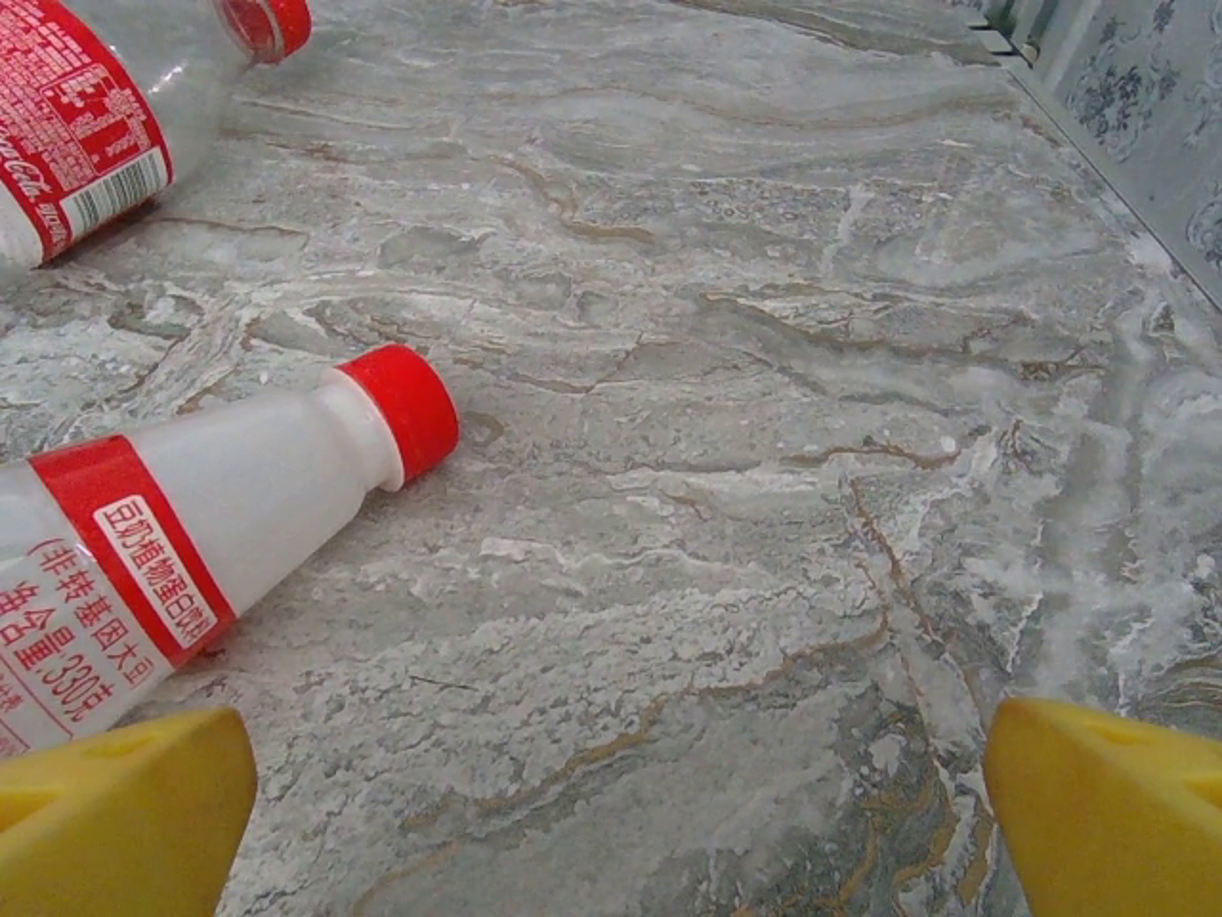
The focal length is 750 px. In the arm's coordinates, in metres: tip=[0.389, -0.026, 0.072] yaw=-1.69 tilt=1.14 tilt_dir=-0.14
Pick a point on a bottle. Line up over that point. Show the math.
Bottle: at (142, 539)
Going straight down, the gripper lands at: (611, 845)
Error right in the image ≈ -0.079 m
Error up in the image ≈ 0.037 m
Image right, in the arm's axes = (cos(yaw), sin(yaw)) = (cos(-1.69), sin(-1.69)) = (-0.119, -0.993)
Image up, in the arm's axes = (-sin(yaw), cos(yaw)) = (0.993, -0.119)
Move = error right × image right + error up × image up = -0.079 × (-0.119, -0.993) + 0.037 × (0.993, -0.119) = (0.046, 0.074) m
New position = tip + move = (0.389, -0.026) + (0.046, 0.074) = (0.435, 0.048) m
Distance to move = √(0.046² + 0.074²) = 0.087 m
Lined up already (within 0.02 m)? 0.087 ≥ 0.02, so no
